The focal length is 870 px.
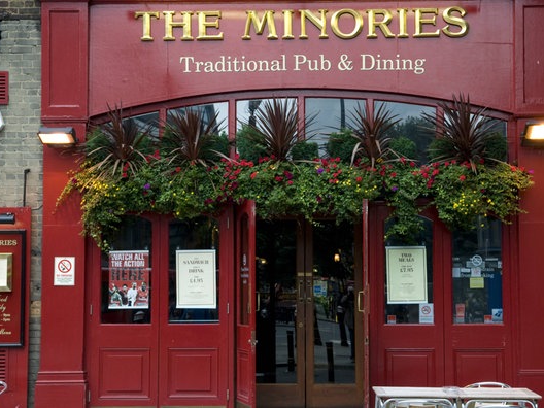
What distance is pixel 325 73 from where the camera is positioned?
33.6 ft

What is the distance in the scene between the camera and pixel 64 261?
1017 cm

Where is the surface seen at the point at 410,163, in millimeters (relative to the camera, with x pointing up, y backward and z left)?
(460, -9818, -1567)

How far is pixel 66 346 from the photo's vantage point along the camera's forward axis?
10.1 meters

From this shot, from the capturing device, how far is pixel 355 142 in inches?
390

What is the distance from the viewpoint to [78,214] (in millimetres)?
10179

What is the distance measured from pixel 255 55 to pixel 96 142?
2.11 m

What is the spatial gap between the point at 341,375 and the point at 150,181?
3.18 meters

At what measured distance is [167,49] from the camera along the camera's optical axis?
10.4m

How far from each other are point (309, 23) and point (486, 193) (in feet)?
9.48

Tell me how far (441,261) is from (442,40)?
2.58m

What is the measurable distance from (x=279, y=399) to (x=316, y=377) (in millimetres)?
505

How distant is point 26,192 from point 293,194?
318 centimetres

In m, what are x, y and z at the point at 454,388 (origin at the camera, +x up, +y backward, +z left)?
(-1.80, -8.42, -1.78)

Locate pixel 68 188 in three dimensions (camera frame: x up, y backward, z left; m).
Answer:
(0.18, -10.05, 2.32)

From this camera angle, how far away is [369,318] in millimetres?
9967

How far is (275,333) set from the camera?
10364 mm

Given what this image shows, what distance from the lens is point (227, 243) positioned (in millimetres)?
10220
